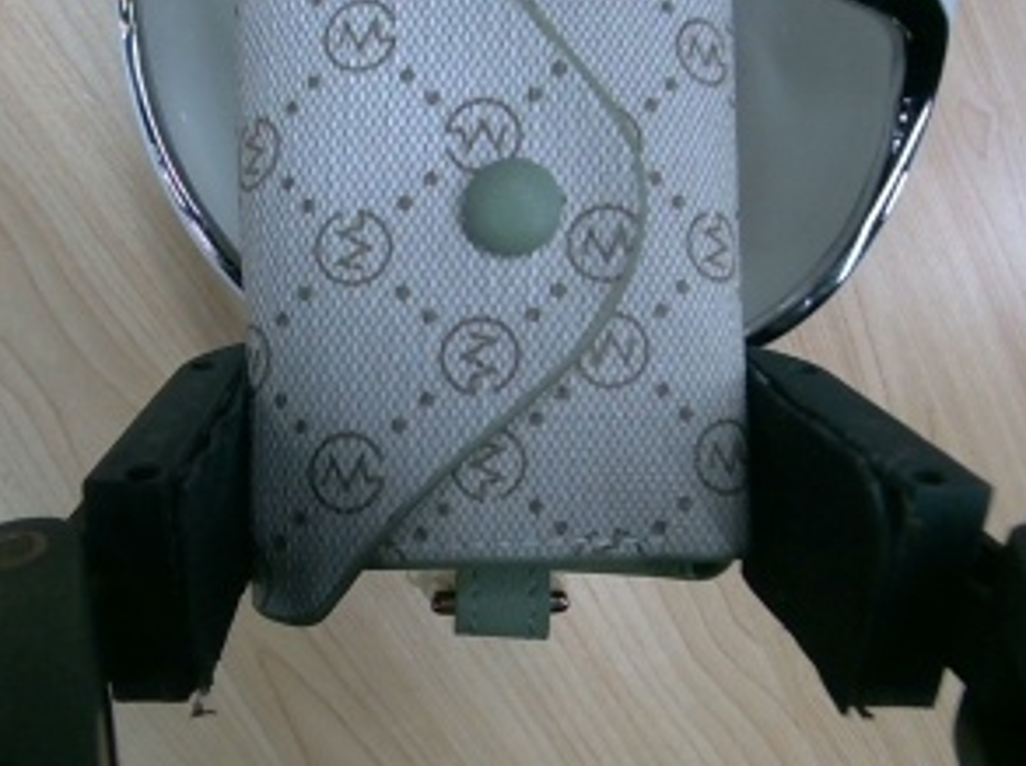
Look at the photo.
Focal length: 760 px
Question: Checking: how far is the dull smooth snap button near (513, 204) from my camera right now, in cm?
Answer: 8.0 cm

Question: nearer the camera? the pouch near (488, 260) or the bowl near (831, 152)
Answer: the pouch

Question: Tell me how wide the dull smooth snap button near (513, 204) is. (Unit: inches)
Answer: 0.4 in

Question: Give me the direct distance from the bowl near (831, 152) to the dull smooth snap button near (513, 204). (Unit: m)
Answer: 0.074 m

